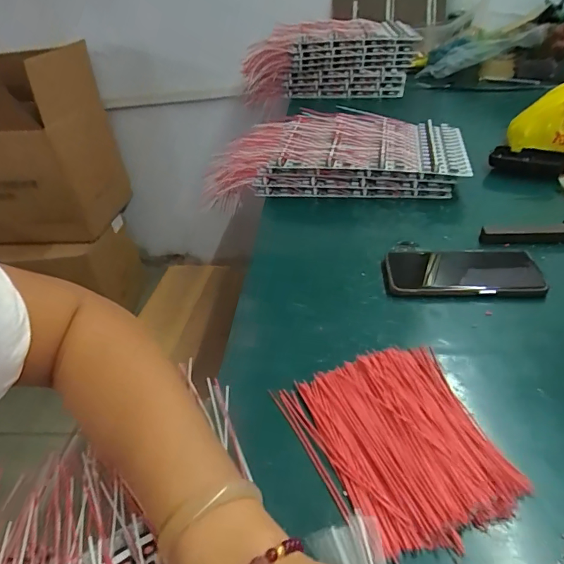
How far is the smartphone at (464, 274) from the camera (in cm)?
48.6
